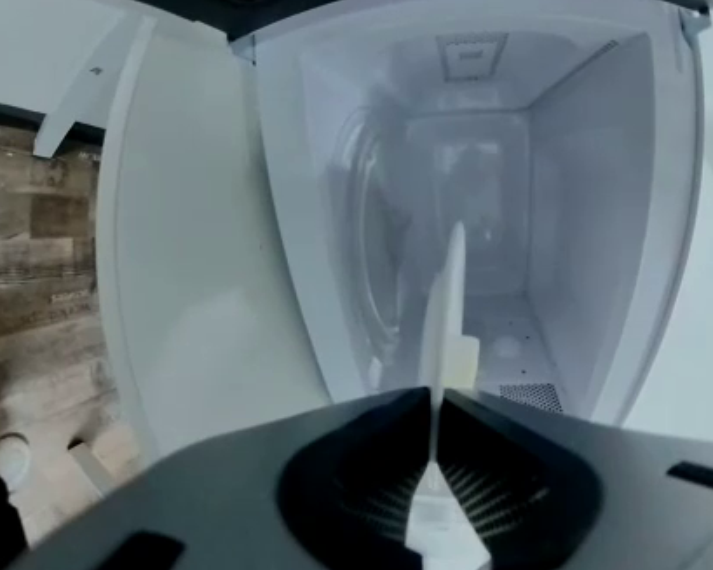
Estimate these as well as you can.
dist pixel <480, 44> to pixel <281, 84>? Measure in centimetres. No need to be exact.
15 centimetres.

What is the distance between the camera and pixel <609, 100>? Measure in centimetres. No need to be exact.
8 centimetres.

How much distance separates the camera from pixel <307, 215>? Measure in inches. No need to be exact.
5 inches.

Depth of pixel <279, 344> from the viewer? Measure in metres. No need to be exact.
0.17 metres.

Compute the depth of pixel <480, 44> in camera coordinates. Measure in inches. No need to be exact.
5 inches.

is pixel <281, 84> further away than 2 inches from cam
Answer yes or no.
Yes.

